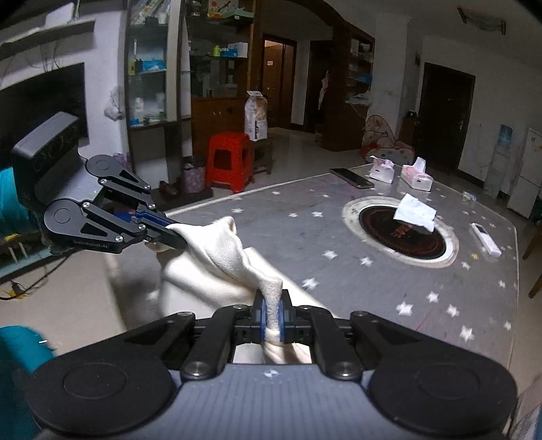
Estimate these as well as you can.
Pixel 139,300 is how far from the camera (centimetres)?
It's 32.2 centimetres away.

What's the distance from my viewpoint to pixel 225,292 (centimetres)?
Depth: 18.0 centimetres.

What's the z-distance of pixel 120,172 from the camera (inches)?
Somewhere near 9.4 inches.

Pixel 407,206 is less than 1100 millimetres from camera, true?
Yes.

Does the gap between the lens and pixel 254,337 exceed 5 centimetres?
Yes.

